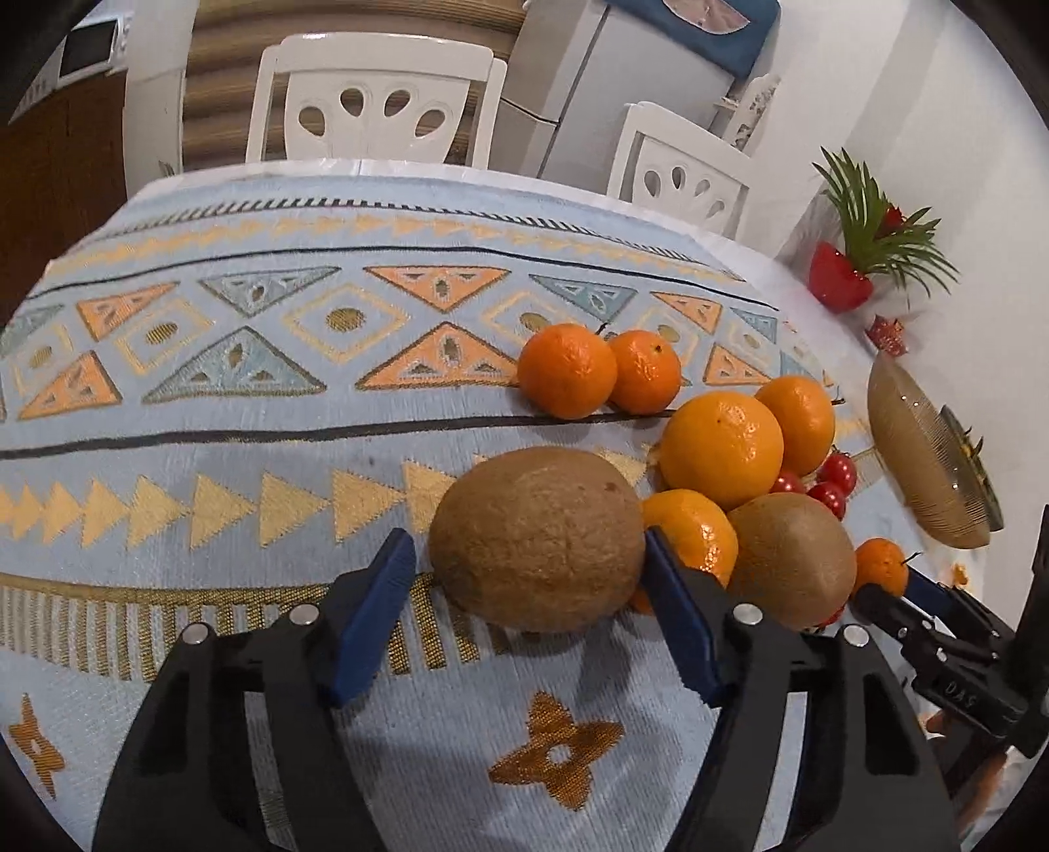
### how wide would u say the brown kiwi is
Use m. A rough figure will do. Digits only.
0.06

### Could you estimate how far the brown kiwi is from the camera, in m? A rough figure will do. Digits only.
0.10

